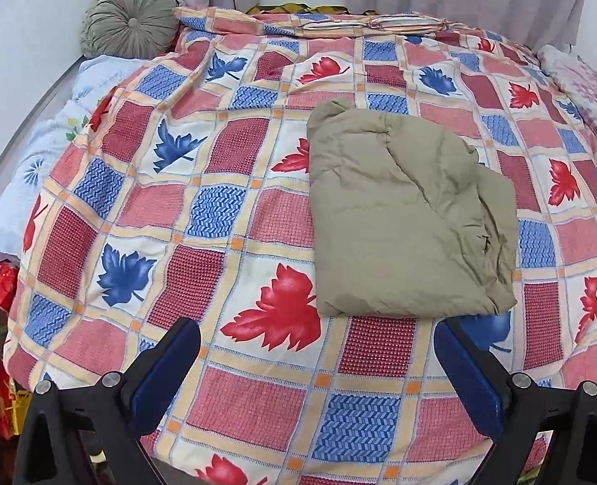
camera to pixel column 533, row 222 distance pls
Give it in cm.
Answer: 40.9 centimeters.
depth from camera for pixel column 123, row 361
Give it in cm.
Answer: 36.0 centimeters.
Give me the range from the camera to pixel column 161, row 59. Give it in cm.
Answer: 54.4 centimeters.
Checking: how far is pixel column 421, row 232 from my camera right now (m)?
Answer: 0.312 meters.
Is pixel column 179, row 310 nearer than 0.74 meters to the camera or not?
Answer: Yes.
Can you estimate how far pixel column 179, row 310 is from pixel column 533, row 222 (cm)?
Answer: 65.3 centimeters.
